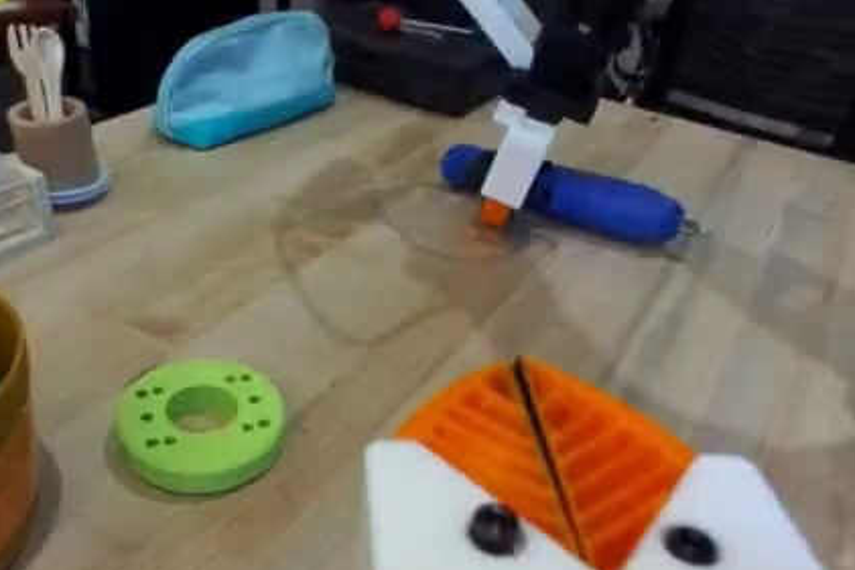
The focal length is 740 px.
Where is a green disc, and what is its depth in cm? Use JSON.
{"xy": [202, 408], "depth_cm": 40.6}
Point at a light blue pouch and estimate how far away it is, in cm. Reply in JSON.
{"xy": [246, 76], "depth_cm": 71.5}
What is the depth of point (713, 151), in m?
0.796
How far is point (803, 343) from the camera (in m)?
0.514
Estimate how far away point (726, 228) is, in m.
0.649
